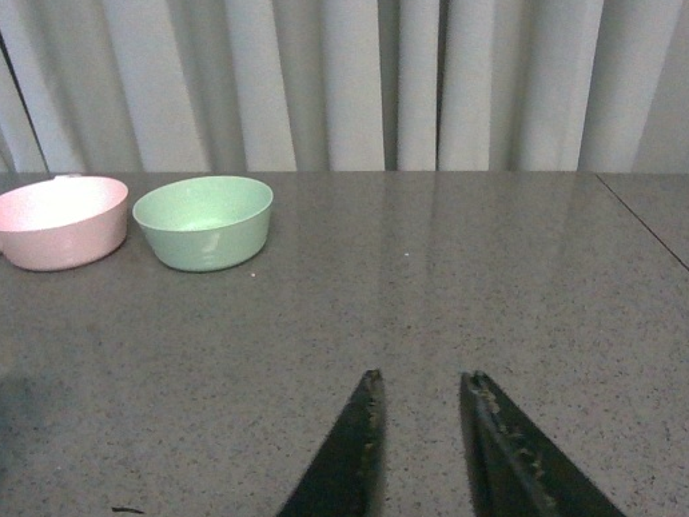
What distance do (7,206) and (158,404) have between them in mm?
290

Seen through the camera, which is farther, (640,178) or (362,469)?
(640,178)

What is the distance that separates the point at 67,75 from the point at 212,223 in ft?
0.986

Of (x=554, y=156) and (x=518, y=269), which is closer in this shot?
(x=518, y=269)

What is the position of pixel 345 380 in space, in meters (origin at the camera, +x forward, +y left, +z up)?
(0.330, -0.001, -0.075)

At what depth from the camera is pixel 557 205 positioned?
54.7 cm

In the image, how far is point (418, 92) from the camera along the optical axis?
2.037ft

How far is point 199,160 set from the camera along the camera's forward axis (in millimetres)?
681

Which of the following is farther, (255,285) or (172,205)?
(172,205)

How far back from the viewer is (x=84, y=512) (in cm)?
25.7

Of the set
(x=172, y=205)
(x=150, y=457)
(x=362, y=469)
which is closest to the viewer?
(x=362, y=469)

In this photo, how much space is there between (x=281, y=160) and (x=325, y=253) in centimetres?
24.2

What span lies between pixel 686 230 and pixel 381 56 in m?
0.374

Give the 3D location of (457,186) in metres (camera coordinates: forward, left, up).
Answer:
(0.593, -0.127, 0.081)

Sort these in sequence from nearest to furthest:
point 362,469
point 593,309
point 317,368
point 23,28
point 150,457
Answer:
point 362,469, point 150,457, point 317,368, point 593,309, point 23,28

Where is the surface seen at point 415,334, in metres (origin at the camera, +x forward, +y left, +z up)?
(0.366, -0.050, -0.053)

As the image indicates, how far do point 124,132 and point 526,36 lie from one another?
1.651 ft

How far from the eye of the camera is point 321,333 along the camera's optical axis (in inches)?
14.62

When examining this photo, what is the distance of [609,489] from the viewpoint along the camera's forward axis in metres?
0.254

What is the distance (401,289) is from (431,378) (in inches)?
4.05

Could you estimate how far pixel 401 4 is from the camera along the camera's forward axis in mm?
580

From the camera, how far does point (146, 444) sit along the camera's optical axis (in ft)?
0.954

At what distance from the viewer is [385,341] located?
362 millimetres
